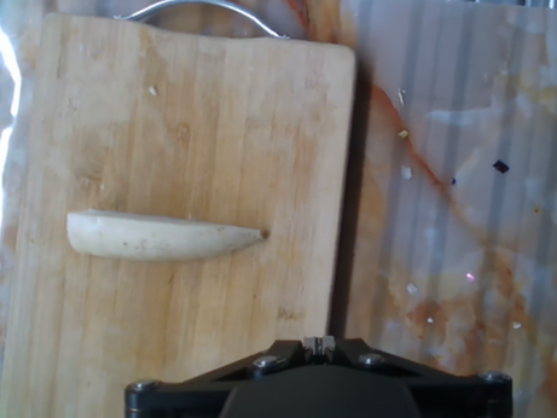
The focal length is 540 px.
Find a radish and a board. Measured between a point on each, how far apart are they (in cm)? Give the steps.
Radish: at (163, 236), depth ≈ 38.1 cm
Board: at (181, 116), depth ≈ 40.8 cm
Gap across the image ≈ 8.7 cm
Depth gap = 40.8 − 38.1 = 2.7 cm
Total distance = √(gap across the image² + depth gap²) = √(8.7² + 2.7²) = 9.1 cm
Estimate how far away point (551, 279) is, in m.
0.430
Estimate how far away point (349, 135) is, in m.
0.412
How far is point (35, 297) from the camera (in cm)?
40.9
